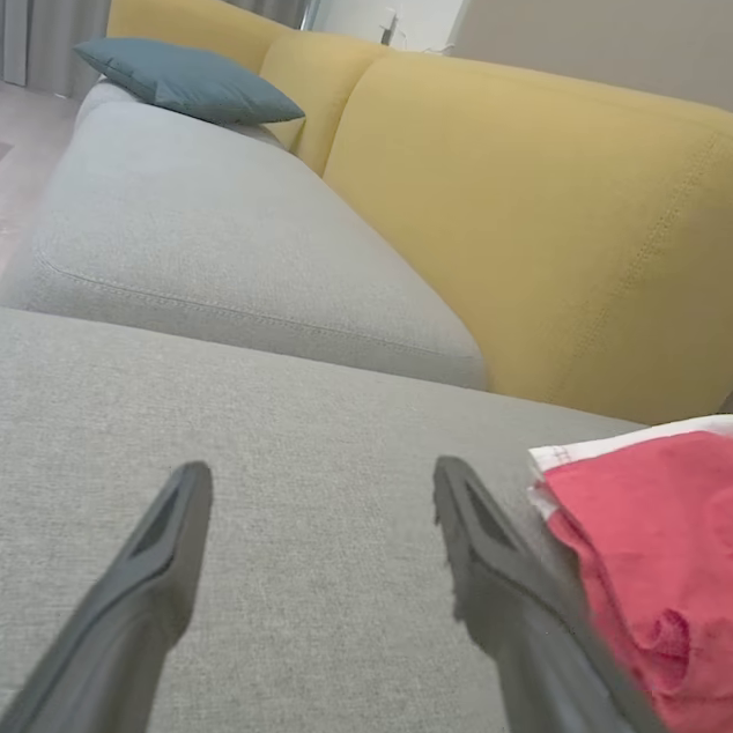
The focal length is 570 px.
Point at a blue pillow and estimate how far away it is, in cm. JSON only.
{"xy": [177, 78], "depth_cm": 141.7}
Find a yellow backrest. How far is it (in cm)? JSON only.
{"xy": [604, 214], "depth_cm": 63.4}
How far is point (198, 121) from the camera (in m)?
1.328
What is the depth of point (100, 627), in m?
0.069
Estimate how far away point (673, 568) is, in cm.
24.6
